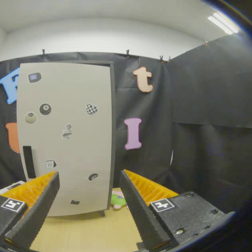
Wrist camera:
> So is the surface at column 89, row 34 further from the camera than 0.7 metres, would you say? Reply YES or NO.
YES.
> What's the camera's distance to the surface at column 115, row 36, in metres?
1.188 metres.
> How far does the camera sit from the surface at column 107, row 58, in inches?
45.1 inches.
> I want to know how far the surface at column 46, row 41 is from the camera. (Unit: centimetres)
96.8 centimetres.
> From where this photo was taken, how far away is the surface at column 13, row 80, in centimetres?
78.3 centimetres.
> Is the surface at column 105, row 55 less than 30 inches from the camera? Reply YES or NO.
NO.
